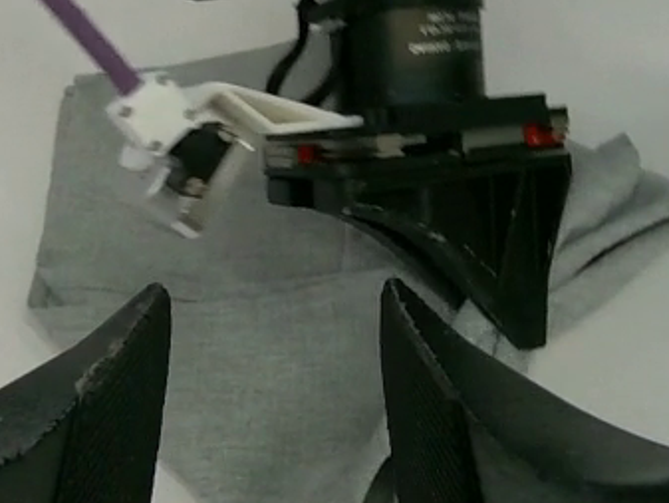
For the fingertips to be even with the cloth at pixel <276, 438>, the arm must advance 5 cm.
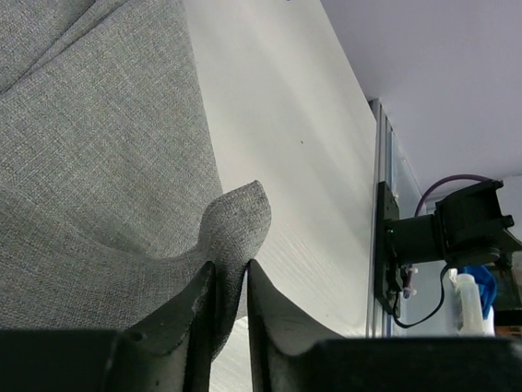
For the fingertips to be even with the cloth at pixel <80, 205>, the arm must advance 2 cm.
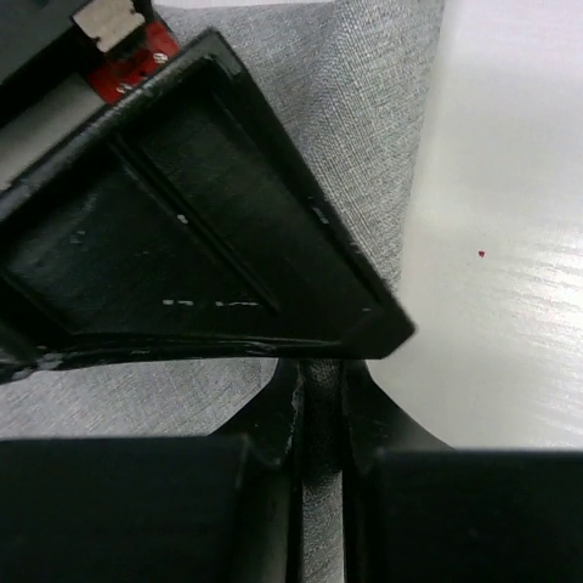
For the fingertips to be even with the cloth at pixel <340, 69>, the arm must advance 7 cm.
